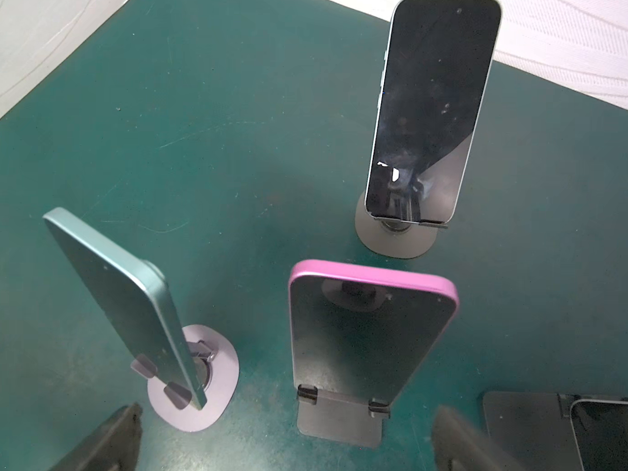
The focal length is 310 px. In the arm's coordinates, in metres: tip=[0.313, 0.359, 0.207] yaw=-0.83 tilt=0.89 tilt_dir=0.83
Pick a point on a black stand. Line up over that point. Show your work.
Black stand: at (338, 422)
Going straight down, the gripper lands at: (304, 405)
Error right in the image ~ 0.026 m
Error up in the image ~ -0.013 m
Image right, in the arm's axes = (cos(yaw), sin(yaw)) = (cos(-0.83), sin(-0.83)) = (0.675, -0.738)
Image up, in the arm's axes = (-sin(yaw), cos(yaw)) = (0.738, 0.675)
Move = error right * image right + error up * image up = 0.026 * (0.675, -0.738) + (-0.013) * (0.738, 0.675) = (0.008, -0.028) m
New position = tip + move = (0.313, 0.359) + (0.008, -0.028) = (0.321, 0.331) m
Distance to move = sqrt(0.008**2 + (-0.028)**2) = 0.029 m
Lined up before the move (within 0.02 m)? 0.029 >= 0.02, so no
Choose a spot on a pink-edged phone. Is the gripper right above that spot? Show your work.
Pink-edged phone: at (367, 334)
Going straight down, the gripper lands at: (304, 405)
Error right in the image ~ 0.037 m
Error up in the image ~ 0.033 m
Image right, in the arm's axes = (cos(yaw), sin(yaw)) = (cos(-0.83), sin(-0.83)) = (0.675, -0.738)
Image up, in the arm's axes = (-sin(yaw), cos(yaw)) = (0.738, 0.675)
Move = error right * image right + error up * image up = 0.037 * (0.675, -0.738) + 0.033 * (0.738, 0.675) = (0.049, -0.005) m
New position = tip + move = (0.313, 0.359) + (0.049, -0.005) = (0.362, 0.354) m
Distance to move = sqrt(0.049**2 + (-0.005)**2) = 0.049 m
Lined up (within 0.02 m)? 0.049 >= 0.02, so no
